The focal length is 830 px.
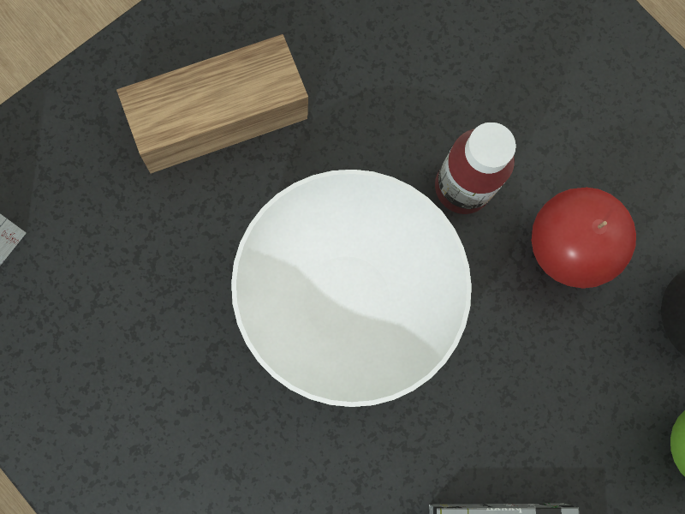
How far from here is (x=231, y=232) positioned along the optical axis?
23.50 inches

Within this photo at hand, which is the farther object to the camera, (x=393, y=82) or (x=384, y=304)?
(x=393, y=82)

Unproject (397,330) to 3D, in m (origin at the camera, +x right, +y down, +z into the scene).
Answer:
(0.039, 0.051, 0.583)

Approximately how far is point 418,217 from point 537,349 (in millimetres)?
131

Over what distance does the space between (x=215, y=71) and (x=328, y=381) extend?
22.8 centimetres

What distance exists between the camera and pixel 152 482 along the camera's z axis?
559 mm

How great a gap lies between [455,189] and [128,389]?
10.37 inches

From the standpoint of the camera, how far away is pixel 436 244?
0.57 m

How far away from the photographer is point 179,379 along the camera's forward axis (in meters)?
0.57

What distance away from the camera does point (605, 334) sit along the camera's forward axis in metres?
0.60

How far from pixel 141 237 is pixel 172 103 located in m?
0.10

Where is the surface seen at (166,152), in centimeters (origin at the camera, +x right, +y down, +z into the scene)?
(-12.2, -7.3, 57.5)

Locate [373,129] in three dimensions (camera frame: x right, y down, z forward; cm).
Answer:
(2.3, -9.5, 61.9)

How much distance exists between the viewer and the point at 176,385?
57.3 centimetres

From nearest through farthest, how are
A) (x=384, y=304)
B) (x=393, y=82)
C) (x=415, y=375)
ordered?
(x=415, y=375) < (x=384, y=304) < (x=393, y=82)

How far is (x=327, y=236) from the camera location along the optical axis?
1.937 feet

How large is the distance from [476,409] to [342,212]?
0.549 feet

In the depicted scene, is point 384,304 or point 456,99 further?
point 456,99

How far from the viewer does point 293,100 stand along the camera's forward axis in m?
0.57

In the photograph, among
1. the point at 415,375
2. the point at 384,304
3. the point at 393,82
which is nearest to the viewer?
the point at 415,375

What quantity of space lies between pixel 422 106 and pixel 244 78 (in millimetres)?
138

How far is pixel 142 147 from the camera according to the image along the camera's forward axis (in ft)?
1.84
